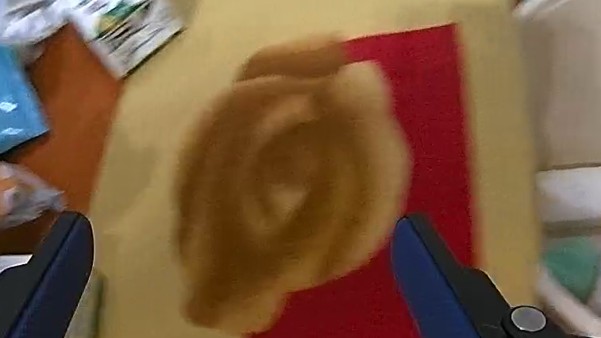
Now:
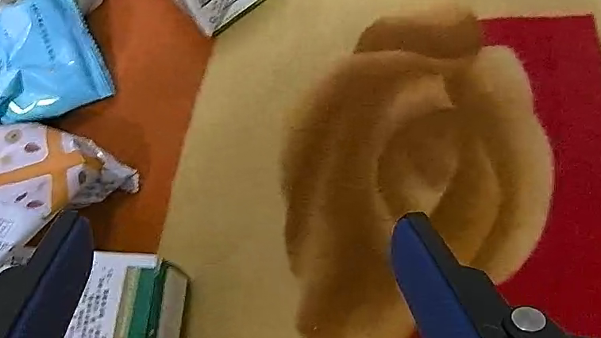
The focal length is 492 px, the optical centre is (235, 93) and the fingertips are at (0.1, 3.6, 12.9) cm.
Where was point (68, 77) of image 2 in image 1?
[9, 119]
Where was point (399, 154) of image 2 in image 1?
[269, 165]
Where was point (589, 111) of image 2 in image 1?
[447, 111]
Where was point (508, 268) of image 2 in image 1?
[357, 258]
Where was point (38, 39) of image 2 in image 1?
out of view
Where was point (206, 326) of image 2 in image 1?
[114, 313]
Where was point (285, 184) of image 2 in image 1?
[176, 196]
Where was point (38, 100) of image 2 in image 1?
out of view
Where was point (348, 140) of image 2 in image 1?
[225, 156]
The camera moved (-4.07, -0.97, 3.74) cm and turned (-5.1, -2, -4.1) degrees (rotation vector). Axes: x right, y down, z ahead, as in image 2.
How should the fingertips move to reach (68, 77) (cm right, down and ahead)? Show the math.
In image 1: (9, 119)
Lens distortion: too large to triangulate
Depth ≈ 23.5 cm
Right of the camera ≈ -8.3 cm
Down from the camera ≈ -0.8 cm
Offset = (right, down, depth) - fingertips = (-8.3, -0.8, 23.5) - (0.1, 3.6, 12.9) = (-8.4, -4.4, 10.6) cm
Would the fingertips close on that exact spot? no
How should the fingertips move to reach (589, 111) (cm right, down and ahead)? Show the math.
In image 1: (447, 111)
Lens distortion: too large to triangulate
Depth ≈ 15.2 cm
Right of the camera ≈ 13.5 cm
Down from the camera ≈ 0.7 cm
Offset = (right, down, depth) - fingertips = (13.5, 0.7, 15.2) - (0.1, 3.6, 12.9) = (13.4, -2.9, 2.3) cm
Would the fingertips close on that exact spot? no
